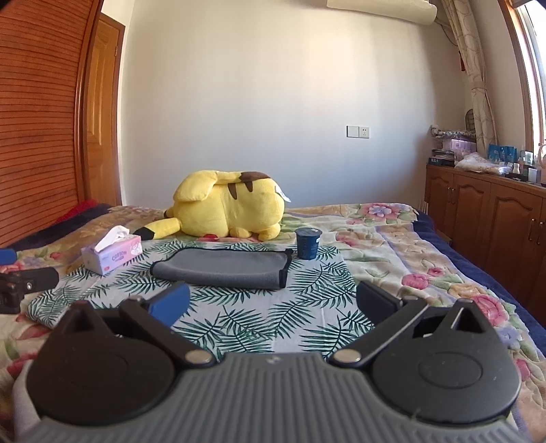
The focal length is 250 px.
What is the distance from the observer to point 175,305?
10.7 centimetres

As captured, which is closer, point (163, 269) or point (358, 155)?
point (163, 269)

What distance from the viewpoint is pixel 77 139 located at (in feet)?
2.669

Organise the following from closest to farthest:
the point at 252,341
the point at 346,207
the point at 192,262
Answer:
the point at 252,341 → the point at 192,262 → the point at 346,207

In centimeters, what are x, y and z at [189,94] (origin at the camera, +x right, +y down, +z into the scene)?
(-64.7, -98.1, 165.7)

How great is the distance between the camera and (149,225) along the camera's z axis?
2.450 ft

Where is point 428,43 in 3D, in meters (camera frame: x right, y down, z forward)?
(1.248, -1.474, 1.366)

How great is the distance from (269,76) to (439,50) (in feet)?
4.792

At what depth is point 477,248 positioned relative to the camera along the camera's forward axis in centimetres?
106.5

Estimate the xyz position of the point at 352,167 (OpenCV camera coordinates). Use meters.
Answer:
(0.560, -0.408, 1.737)

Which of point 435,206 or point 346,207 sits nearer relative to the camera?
point 346,207

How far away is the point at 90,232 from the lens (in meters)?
0.727

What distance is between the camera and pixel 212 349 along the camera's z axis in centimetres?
31.1

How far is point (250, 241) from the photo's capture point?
0.802m

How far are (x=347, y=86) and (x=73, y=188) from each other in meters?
1.791

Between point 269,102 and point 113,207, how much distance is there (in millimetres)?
1238

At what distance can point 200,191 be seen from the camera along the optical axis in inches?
30.85

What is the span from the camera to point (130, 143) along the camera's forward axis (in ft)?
5.878

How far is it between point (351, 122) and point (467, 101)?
1.078 meters

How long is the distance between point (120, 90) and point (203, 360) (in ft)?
7.754

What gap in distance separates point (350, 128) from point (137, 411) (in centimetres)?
186.6

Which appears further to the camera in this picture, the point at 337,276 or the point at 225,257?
the point at 225,257

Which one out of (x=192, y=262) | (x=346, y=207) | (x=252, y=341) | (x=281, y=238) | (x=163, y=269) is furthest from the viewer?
(x=346, y=207)
